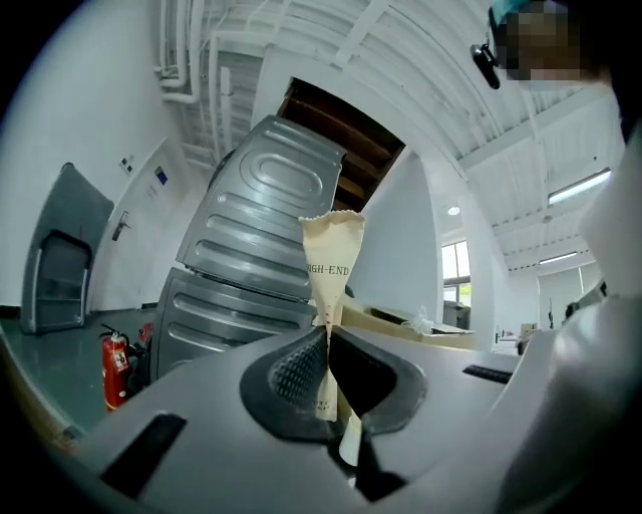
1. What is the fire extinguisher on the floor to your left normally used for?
It is normally used for putting out small fires.
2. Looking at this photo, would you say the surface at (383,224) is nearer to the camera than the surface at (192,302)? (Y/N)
N
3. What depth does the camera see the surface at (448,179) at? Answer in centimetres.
136 centimeters
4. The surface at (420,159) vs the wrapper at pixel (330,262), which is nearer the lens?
the wrapper at pixel (330,262)
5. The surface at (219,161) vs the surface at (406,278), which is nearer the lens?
the surface at (406,278)
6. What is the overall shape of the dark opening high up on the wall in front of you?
Roughly rectangular
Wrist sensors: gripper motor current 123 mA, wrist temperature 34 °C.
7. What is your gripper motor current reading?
My gripper motor current reads 123 mA.
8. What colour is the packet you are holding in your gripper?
Cream or beige
